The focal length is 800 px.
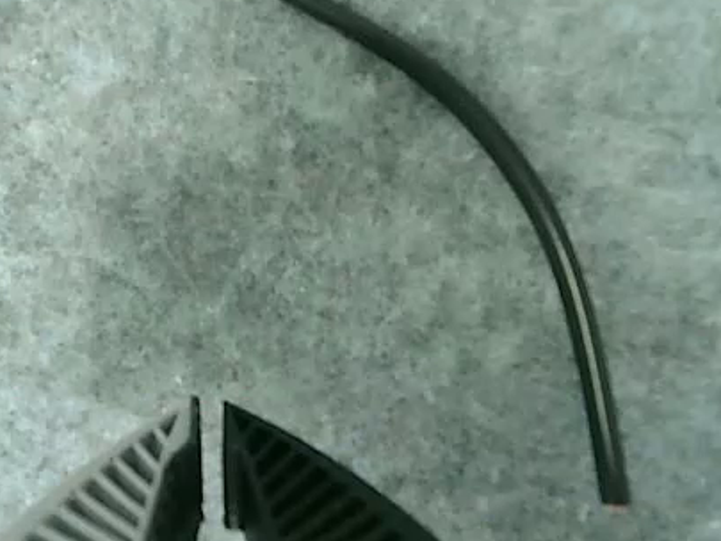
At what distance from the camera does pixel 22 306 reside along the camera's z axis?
131 millimetres

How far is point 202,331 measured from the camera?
5.22 inches

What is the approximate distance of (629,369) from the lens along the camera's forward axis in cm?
13.6

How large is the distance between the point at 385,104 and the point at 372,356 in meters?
0.041

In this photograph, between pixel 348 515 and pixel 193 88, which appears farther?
pixel 193 88

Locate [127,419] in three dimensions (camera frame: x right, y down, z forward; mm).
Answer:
(-40, 25, 134)

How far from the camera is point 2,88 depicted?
0.127m

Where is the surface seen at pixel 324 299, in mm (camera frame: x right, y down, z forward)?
(-6, 5, 133)

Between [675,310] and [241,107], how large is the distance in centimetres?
7.7

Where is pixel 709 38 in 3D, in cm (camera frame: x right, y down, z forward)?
(5.3, -3.5, 13.0)

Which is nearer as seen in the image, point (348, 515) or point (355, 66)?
point (348, 515)

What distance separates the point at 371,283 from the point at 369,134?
2.4 cm

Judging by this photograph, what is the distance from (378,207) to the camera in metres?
0.131

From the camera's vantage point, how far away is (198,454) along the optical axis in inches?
4.52

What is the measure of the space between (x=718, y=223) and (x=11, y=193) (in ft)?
0.374

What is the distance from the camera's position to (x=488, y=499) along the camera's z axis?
0.452 feet

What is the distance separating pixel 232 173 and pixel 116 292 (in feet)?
0.091

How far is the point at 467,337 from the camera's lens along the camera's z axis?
134mm

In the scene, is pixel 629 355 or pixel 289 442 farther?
pixel 629 355

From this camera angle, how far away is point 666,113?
13.2cm
